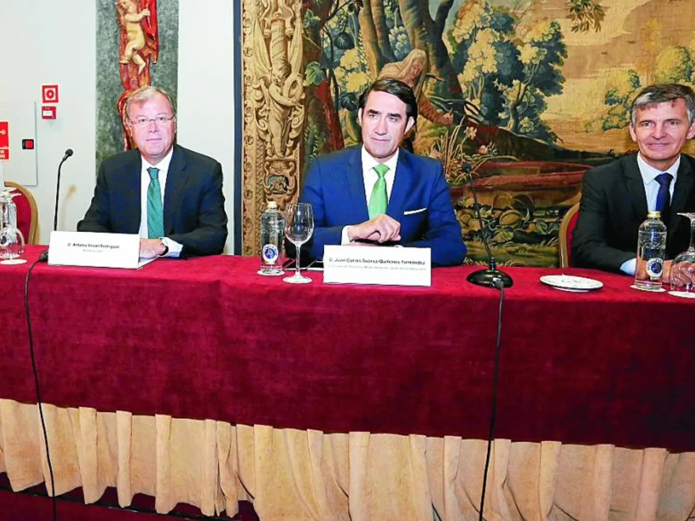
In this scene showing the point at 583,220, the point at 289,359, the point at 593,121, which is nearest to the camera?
the point at 289,359

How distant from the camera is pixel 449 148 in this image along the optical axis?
3391 millimetres

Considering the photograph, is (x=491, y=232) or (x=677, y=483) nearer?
(x=677, y=483)

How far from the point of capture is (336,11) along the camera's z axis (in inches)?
132

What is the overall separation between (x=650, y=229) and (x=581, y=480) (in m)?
0.74

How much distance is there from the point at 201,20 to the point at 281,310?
271 centimetres

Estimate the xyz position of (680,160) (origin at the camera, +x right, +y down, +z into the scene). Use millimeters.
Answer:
(1253, -380, 2249)

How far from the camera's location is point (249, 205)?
3.62 meters

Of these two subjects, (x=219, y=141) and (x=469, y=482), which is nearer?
(x=469, y=482)

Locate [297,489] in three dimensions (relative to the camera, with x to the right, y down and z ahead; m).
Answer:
(-0.15, 0.66, 1.63)

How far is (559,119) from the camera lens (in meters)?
3.30

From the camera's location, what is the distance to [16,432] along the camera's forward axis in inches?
67.4

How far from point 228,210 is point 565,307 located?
260 centimetres

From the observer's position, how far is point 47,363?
5.34 feet

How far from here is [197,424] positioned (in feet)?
5.44

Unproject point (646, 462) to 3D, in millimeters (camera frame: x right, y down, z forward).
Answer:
(808, 549, 1605)

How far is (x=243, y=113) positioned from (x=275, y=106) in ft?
0.74

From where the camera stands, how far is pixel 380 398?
5.12 ft

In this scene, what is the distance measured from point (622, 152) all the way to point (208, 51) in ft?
8.32

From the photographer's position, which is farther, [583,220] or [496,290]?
[583,220]

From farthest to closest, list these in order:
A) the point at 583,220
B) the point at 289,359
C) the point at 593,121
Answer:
the point at 593,121, the point at 583,220, the point at 289,359

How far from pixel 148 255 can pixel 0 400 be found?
63 cm

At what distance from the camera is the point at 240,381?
1570 mm
